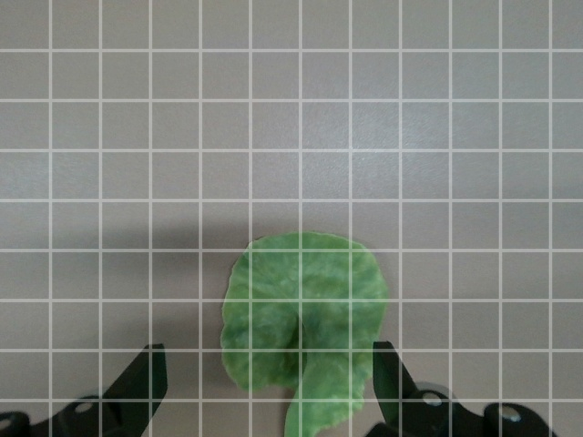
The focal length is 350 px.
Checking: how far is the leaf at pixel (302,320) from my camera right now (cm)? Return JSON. {"result_cm": 20.2}
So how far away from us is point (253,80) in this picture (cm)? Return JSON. {"result_cm": 21.1}
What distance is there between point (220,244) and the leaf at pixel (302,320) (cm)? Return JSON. {"result_cm": 6.7}
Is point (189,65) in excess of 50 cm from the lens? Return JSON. {"result": false}
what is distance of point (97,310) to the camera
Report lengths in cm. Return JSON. {"result_cm": 22.0}
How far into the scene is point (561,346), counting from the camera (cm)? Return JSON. {"result_cm": 22.2}
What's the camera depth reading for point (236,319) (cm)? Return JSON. {"result_cm": 20.7}
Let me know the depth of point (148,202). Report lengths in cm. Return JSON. {"result_cm": 21.6}
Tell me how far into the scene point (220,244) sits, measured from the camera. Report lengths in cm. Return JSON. {"result_cm": 21.7}
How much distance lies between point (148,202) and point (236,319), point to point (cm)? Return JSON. {"result_cm": 8.9}
